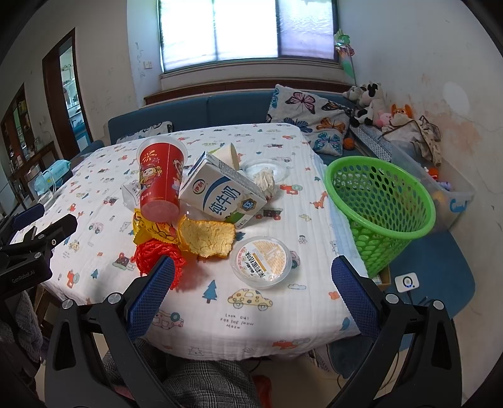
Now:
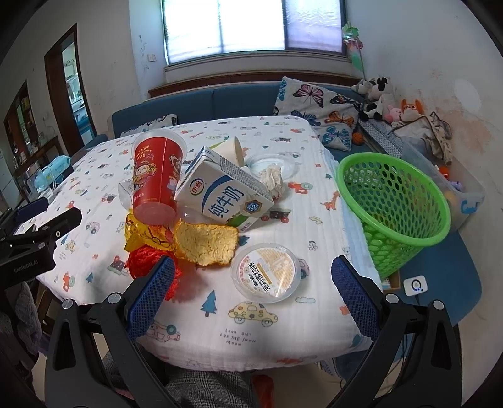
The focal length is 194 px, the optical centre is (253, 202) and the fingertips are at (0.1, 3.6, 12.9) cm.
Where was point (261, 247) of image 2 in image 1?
[255, 239]
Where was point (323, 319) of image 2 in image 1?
[314, 304]
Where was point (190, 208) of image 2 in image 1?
[192, 206]
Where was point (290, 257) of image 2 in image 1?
[282, 247]
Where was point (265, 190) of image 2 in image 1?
[259, 190]
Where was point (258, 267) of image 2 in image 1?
[254, 256]
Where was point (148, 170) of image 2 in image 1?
[154, 172]
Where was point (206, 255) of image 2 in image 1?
[206, 249]
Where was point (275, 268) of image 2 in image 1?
[269, 257]
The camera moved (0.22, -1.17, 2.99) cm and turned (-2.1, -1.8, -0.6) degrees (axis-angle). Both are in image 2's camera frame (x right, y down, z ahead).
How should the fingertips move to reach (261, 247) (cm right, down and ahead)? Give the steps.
In image 1: (255, 239)
Lens distortion: small
Corrected for the turn = (255, 239) rotated by (2.1, 1.8, 0.6) degrees = (261, 232)
Disparity in y = 232 - 247 = -15 px
Pixels from centre = 232 - 202 = 30 px
Depth = (focal length * move down - pixels from centre * move ahead) / disparity = (194 * (-1.17) - 30 * 2.99) / (-15) = (-226.98 - 89.7) / (-15) = -316.68 / (-15) = 21.1 cm
Right of the camera = (x - centre x) * depth / focal length = (261 - 253) * 21.1 / 194 = 0.9 cm
Down from the camera = (y - centre y) * depth / focal length = (247 - 202) * 21.1 / 194 = 4.9 cm
Offset = (right, down, depth) - fingertips = (0.9, 4.9, 21.1) - (0.1, 3.6, 12.9) = (0.8, 1.3, 8.2) cm
Between the fingers? no
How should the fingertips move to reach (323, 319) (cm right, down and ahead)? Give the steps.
In image 1: (314, 304)
Lens distortion: too large to triangulate
Depth by eye ~ 16.8 cm
Right of the camera ~ 7.5 cm
Down from the camera ~ 12.4 cm
Offset = (right, down, depth) - fingertips = (7.5, 12.4, 16.8) - (0.1, 3.6, 12.9) = (7.4, 8.8, 3.9) cm
Between the fingers? no
